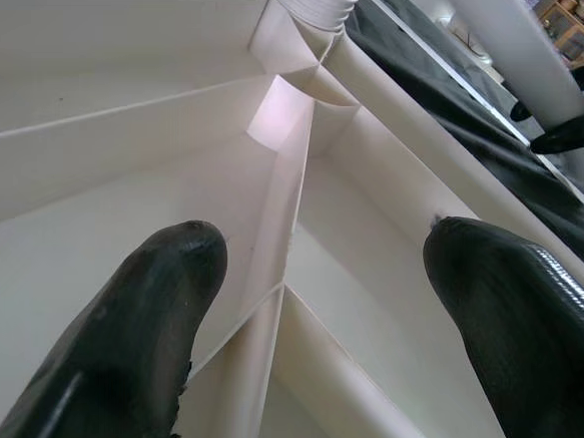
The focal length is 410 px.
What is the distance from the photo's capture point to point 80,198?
0.167m

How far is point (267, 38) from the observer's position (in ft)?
0.913

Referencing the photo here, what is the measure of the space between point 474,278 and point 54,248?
14.1cm

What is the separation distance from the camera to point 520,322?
6.5 cm

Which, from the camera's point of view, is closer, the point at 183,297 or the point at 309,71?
the point at 183,297

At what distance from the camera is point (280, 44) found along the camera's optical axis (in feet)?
0.900

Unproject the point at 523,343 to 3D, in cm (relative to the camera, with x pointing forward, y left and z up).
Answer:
(6.4, -3.6, -2.0)

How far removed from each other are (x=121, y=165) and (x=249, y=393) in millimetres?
116

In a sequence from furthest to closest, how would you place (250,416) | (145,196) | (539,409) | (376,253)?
1. (376,253)
2. (145,196)
3. (250,416)
4. (539,409)

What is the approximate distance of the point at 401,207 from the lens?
0.287 m

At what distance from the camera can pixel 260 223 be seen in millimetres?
211

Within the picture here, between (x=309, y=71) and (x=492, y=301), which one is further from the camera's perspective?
(x=309, y=71)

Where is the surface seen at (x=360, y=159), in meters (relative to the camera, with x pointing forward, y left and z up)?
(0.289, -0.048, 0.042)

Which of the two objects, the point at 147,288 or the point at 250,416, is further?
the point at 250,416

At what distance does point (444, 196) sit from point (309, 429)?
178 mm

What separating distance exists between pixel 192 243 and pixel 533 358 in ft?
0.213

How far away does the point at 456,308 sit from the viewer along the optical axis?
89mm

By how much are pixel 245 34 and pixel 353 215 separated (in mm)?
146

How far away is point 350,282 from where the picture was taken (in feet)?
0.771

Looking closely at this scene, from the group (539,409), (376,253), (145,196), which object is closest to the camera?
(539,409)

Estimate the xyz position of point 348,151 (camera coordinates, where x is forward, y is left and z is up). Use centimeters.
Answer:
(29.1, -4.0, 4.8)

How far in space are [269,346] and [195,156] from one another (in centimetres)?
12.8

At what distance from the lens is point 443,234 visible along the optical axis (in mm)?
94
